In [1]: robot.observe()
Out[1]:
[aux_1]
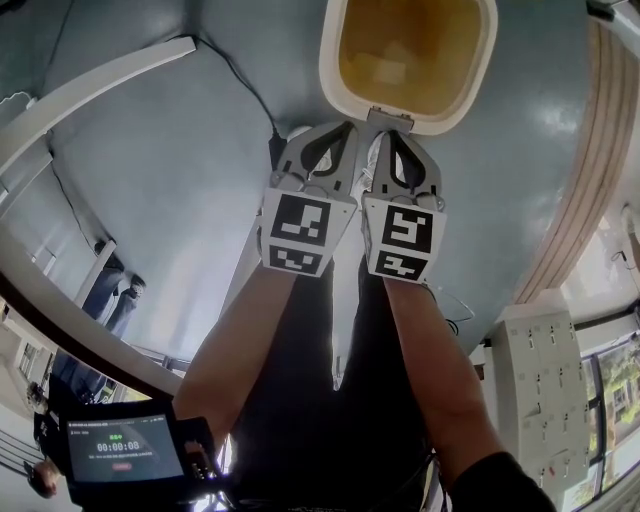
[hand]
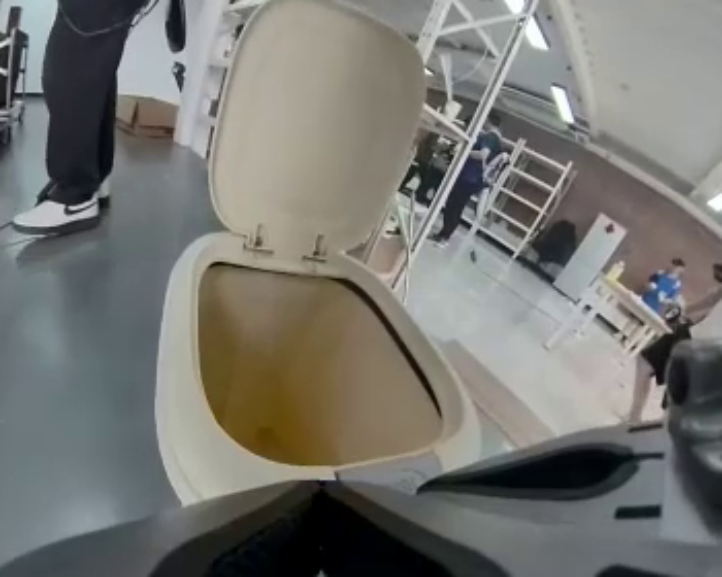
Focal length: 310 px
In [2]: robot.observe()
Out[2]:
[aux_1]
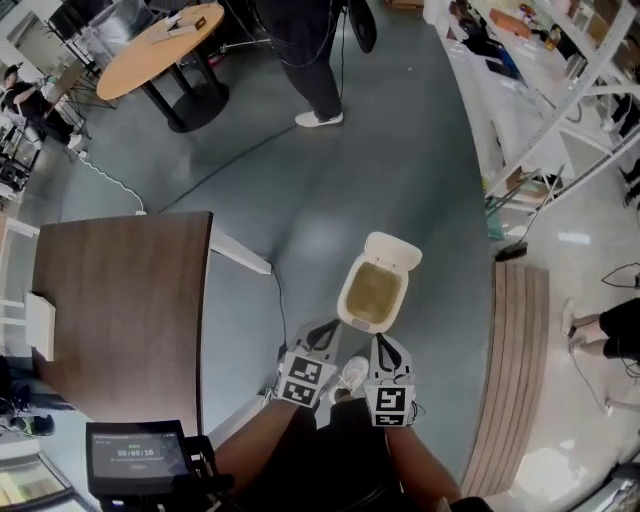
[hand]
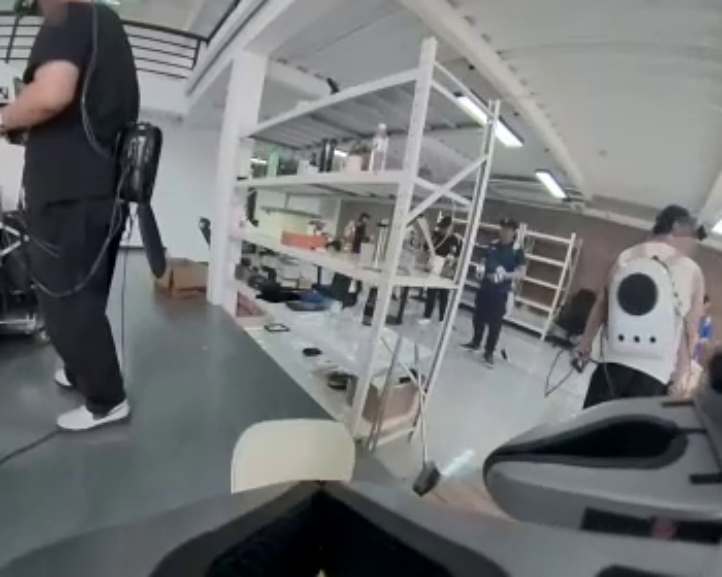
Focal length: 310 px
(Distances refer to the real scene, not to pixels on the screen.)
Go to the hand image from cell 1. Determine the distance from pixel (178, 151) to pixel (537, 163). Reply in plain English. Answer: Straight-line distance, pixel (178, 151) to pixel (537, 163): 18 ft.
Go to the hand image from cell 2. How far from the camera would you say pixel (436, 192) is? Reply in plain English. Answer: Along the camera's viewing axis, pixel (436, 192) is 4 ft out.
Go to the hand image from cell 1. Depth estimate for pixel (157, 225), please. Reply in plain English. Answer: Looking through the camera, pixel (157, 225) is about 3 ft away.
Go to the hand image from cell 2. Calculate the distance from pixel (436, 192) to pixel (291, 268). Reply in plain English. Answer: A straight line from pixel (436, 192) to pixel (291, 268) would be 4 ft long.
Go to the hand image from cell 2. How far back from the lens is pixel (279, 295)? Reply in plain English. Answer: The distance between the lens and pixel (279, 295) is 7 ft.
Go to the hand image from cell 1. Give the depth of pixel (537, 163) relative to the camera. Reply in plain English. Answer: The depth of pixel (537, 163) is 17 ft.
